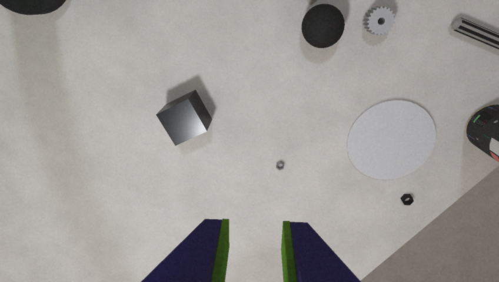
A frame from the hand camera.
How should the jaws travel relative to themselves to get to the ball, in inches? right 2.3; up 1.4; forward 10.5
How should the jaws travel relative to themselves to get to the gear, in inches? right 4.9; up 1.5; forward 11.6
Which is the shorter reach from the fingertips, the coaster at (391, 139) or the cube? cube
